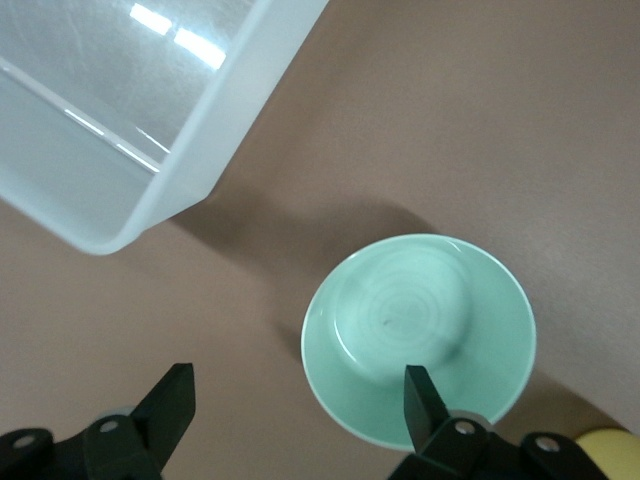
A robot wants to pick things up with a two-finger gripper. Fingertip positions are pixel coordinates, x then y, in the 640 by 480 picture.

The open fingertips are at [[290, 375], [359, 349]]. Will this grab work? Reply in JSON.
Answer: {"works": true}

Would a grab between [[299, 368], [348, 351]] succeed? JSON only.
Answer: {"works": true}

